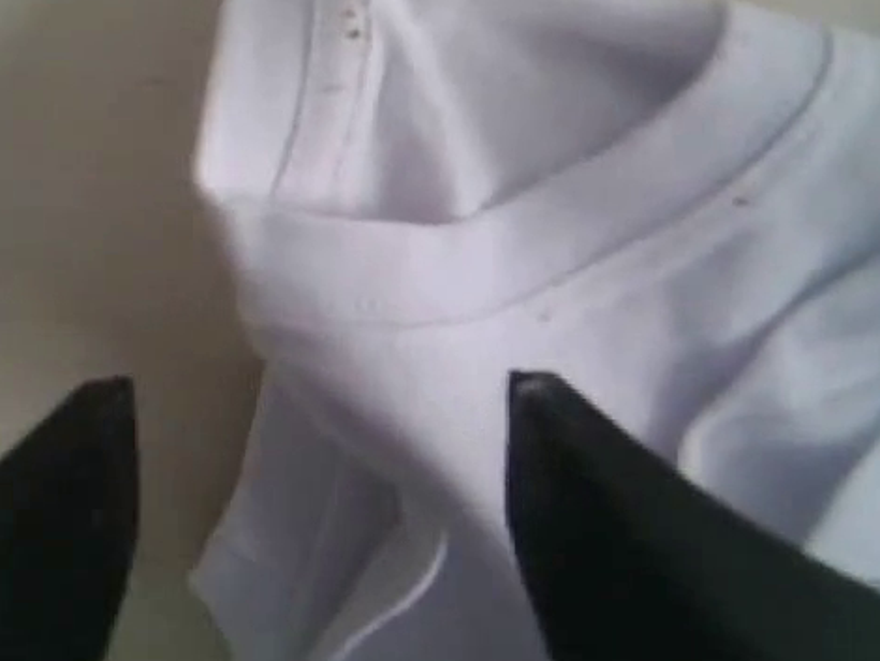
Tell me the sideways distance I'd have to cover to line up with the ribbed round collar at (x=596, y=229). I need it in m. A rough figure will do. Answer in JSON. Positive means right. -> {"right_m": 0.06}
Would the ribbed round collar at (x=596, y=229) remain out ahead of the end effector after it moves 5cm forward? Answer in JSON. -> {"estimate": true}
